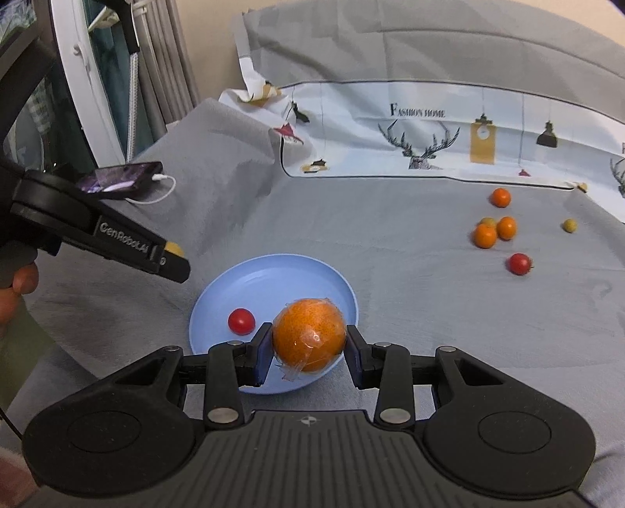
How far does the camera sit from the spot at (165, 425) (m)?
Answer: Approximately 0.050 m.
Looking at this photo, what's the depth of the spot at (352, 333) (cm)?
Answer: Approximately 12.6 cm.
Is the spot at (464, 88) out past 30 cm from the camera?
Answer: Yes.
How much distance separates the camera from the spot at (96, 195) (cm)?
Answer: Approximately 32.3 cm.
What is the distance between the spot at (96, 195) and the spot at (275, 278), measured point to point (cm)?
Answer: Approximately 28.6 cm.
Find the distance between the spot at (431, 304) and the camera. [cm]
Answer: Approximately 34.3 cm.
